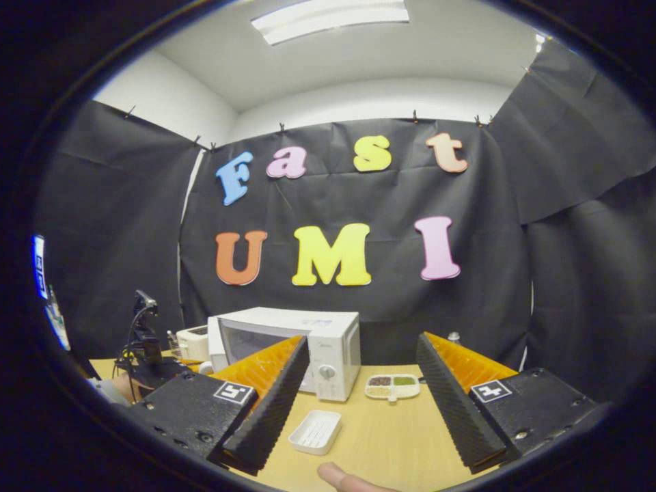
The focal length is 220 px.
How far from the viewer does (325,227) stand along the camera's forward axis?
1.03 metres

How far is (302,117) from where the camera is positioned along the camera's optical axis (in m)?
1.21

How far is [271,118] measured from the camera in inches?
51.25

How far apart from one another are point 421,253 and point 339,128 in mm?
909

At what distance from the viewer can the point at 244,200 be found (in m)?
1.11

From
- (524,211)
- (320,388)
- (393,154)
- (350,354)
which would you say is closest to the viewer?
(320,388)

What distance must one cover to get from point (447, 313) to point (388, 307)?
0.876 feet

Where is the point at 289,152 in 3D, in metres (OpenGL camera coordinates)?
(-0.230, 0.591, -1.119)

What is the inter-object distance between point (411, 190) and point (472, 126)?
0.70m

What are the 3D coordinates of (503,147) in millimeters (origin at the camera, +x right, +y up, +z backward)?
(892, 602, -752)

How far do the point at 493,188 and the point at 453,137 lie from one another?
43.1 centimetres

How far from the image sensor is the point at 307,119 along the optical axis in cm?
119.3

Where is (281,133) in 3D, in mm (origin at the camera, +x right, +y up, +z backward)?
(-302, 771, -1154)

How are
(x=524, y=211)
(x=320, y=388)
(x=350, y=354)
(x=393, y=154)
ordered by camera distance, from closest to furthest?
(x=320, y=388) < (x=350, y=354) < (x=524, y=211) < (x=393, y=154)

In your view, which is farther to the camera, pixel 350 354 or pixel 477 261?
pixel 477 261

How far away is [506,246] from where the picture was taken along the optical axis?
0.73 m

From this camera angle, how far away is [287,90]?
54.65 inches

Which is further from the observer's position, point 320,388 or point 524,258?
point 524,258

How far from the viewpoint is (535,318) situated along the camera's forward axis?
1.820 ft

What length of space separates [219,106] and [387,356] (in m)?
2.45

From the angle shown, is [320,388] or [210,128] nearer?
[320,388]

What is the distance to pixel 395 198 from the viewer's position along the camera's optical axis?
0.97 metres

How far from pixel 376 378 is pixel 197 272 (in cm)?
108.3
